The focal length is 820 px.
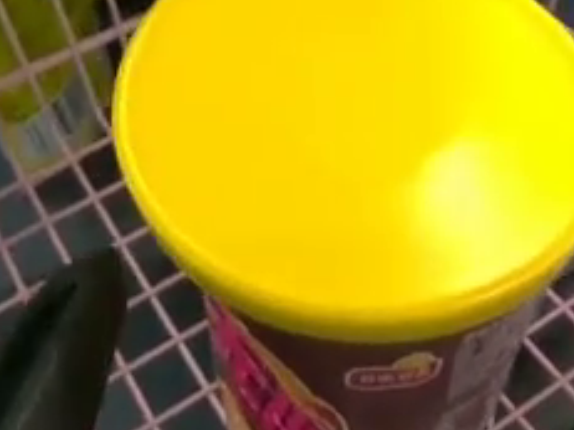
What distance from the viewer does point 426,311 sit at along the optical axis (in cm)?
10.8

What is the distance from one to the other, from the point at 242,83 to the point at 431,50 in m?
0.030

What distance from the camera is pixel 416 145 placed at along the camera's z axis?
120 millimetres

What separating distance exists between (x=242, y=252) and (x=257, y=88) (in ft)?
0.093

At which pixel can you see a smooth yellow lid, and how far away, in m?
[364, 132], 0.121 m

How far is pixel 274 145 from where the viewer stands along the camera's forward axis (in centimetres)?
12.1

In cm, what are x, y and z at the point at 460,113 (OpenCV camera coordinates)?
(2.7, -1.5, 12.4)

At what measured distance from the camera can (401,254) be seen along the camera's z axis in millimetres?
111

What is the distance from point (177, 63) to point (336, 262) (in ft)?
0.137

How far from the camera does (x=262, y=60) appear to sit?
0.423ft

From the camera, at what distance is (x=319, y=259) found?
0.364 ft

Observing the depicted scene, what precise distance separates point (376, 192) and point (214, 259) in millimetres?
25

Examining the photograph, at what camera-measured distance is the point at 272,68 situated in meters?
0.128

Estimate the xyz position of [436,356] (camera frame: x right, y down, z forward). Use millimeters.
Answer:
(22, 21, 119)

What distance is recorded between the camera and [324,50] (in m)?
0.130
